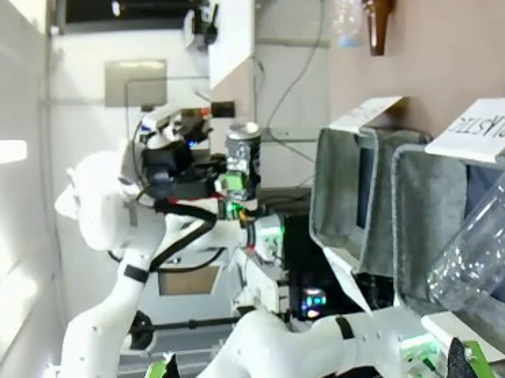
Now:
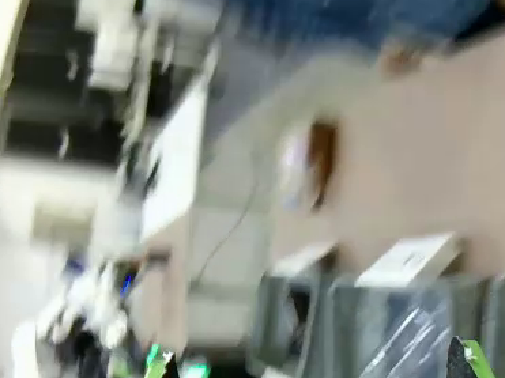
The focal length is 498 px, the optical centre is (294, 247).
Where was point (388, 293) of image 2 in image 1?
[469, 163]
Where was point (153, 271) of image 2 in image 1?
[219, 121]
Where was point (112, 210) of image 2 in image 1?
[184, 57]
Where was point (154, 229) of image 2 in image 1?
[218, 77]
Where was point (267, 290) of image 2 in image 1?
[327, 151]
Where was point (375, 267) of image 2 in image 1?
[451, 129]
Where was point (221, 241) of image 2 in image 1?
[292, 84]
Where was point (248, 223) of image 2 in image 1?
[321, 63]
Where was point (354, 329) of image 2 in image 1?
[425, 206]
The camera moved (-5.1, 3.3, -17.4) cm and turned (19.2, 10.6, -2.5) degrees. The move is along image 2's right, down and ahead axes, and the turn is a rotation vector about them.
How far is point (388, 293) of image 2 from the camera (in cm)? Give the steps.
In image 1: (469, 163)
Lens distortion: too large to triangulate
Depth ≈ 82.2 cm
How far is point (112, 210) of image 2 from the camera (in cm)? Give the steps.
In image 1: (184, 57)
Lens distortion: too large to triangulate
Depth ≈ 586.5 cm
